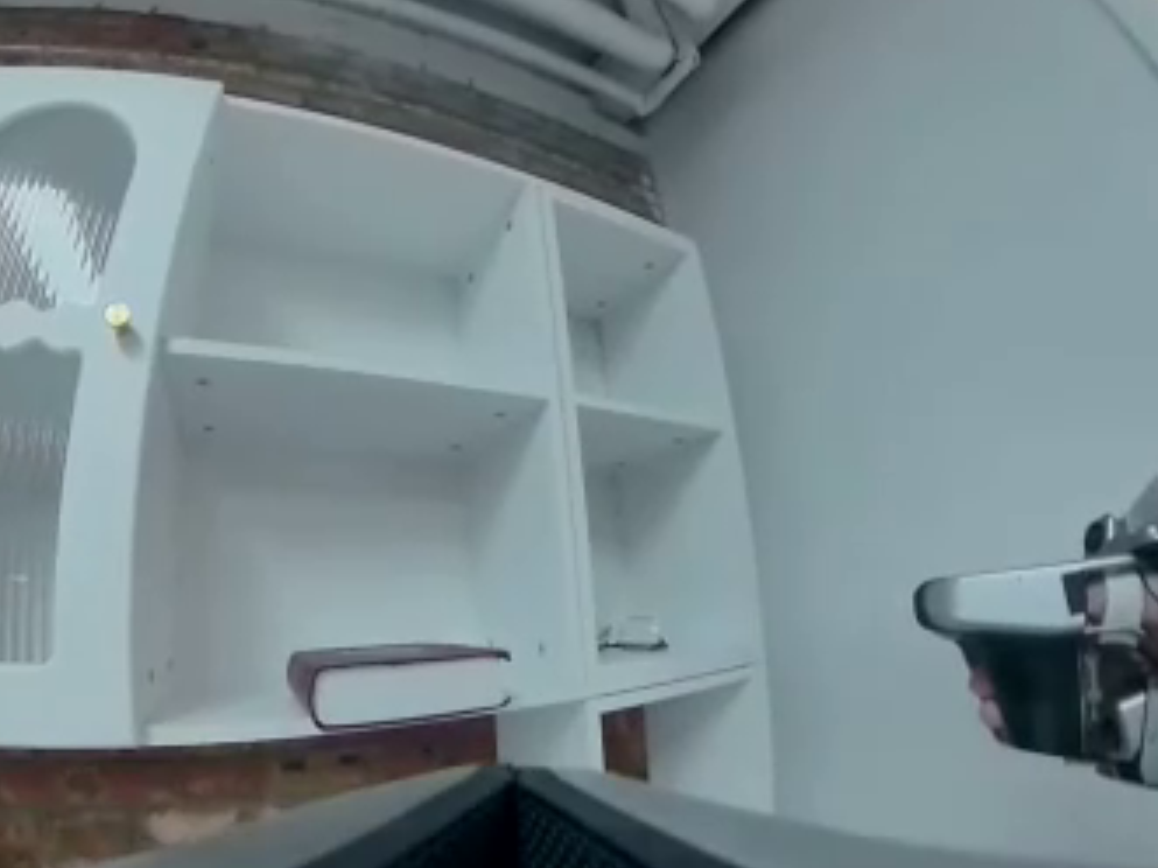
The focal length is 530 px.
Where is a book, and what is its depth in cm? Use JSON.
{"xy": [369, 684], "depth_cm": 36.0}
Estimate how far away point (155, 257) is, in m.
0.38
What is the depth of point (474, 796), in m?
0.10
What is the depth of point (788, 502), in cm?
90.5
